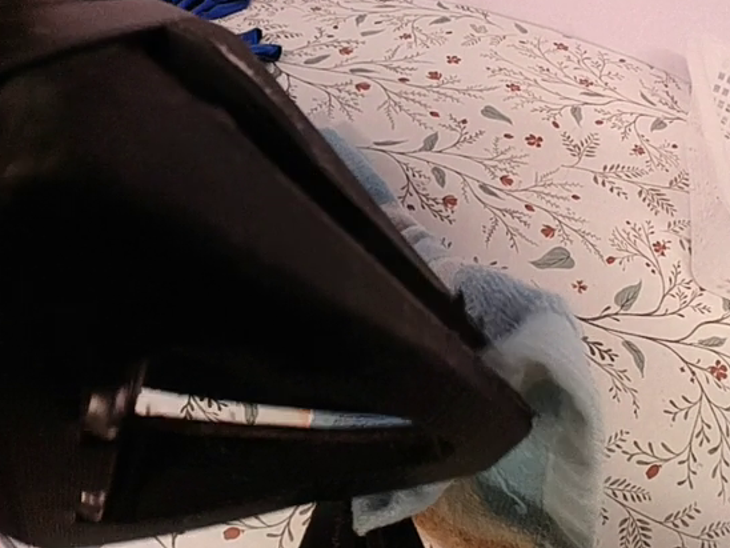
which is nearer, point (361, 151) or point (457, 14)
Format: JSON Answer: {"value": "point (361, 151)"}
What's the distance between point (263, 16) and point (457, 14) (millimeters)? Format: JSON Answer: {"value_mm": 253}
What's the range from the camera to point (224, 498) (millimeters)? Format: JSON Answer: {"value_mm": 54}
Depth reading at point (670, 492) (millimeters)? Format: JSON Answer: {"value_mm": 212}
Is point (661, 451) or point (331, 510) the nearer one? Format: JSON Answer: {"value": "point (331, 510)"}
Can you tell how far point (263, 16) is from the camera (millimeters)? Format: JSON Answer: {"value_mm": 520}
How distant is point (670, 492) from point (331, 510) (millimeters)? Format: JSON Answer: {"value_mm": 252}
